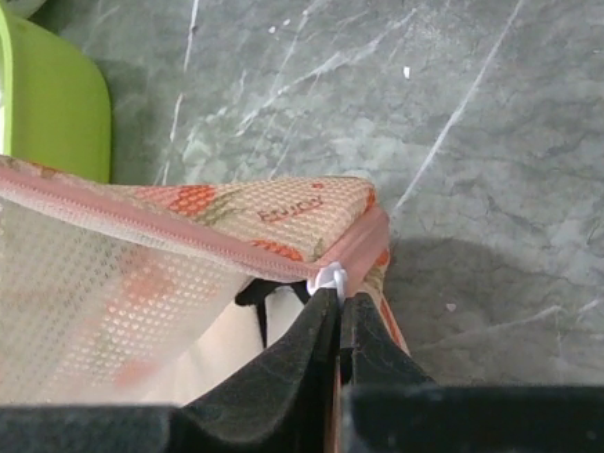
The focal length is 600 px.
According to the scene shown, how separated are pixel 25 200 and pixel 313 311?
0.088m

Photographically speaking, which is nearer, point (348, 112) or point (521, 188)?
point (521, 188)

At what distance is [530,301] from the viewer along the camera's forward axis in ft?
0.759

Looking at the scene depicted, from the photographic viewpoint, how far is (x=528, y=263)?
0.232 metres

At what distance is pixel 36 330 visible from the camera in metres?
0.189

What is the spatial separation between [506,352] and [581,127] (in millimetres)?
94

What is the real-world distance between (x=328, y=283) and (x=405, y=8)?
0.172m

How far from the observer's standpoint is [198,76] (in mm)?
371

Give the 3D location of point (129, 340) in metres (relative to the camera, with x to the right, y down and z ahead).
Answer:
(-0.054, 0.036, 0.195)

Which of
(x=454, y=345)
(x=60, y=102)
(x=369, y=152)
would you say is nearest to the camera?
(x=454, y=345)

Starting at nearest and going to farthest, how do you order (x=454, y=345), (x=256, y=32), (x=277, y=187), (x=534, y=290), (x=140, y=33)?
(x=277, y=187) < (x=534, y=290) < (x=454, y=345) < (x=256, y=32) < (x=140, y=33)

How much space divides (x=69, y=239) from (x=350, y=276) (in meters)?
0.083

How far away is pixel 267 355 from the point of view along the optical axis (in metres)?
0.099

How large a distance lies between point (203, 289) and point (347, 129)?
0.138m

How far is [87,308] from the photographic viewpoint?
7.50 inches

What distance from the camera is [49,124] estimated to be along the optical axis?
14.69 inches

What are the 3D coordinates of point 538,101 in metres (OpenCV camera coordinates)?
(0.095, -0.050, 0.232)

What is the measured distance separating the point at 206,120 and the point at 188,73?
1.39 inches

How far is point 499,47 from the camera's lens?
24.3 centimetres

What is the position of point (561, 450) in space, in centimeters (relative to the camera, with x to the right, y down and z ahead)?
(1.4, 1.2, 3.0)

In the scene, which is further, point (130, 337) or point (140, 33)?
point (140, 33)

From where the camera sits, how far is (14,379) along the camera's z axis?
191 mm

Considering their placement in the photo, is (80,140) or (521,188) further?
(80,140)
